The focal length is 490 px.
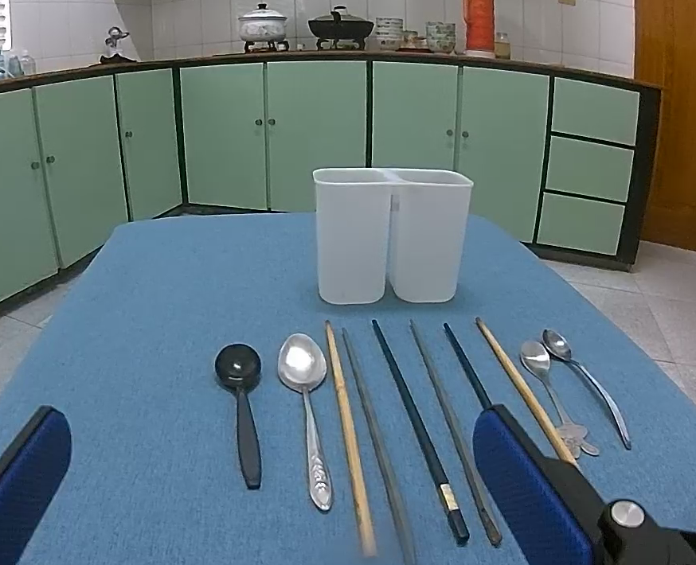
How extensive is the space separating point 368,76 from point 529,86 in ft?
2.111

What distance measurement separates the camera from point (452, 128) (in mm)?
1848

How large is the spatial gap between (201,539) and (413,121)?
6.106 feet

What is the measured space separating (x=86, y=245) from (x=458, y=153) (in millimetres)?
1511

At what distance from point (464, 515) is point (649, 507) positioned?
131 mm

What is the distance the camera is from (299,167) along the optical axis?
2113 mm

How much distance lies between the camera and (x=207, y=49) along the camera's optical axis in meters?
2.523

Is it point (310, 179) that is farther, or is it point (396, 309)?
point (310, 179)

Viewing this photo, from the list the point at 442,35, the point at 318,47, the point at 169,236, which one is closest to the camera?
the point at 169,236

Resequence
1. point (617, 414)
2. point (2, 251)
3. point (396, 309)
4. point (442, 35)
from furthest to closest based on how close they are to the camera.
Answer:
1. point (442, 35)
2. point (2, 251)
3. point (396, 309)
4. point (617, 414)

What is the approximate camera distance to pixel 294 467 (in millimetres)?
283

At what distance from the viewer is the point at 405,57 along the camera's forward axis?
1780 millimetres

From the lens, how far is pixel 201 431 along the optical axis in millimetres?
304

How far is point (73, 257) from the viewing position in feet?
5.374

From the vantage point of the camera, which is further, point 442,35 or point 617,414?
point 442,35

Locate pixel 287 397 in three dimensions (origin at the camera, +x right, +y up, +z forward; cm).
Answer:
(-4.3, -8.3, 34.4)

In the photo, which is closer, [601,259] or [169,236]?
[169,236]

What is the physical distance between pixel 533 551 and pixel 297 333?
35.4 centimetres

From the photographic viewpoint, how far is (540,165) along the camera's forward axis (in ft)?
5.906

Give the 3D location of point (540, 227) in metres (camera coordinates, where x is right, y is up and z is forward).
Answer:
(0.797, 0.222, 1.903)

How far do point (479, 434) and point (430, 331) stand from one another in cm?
32.8

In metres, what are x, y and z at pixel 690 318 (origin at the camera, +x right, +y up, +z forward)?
(1.315, -0.136, 1.528)

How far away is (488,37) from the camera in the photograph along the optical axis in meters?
1.714
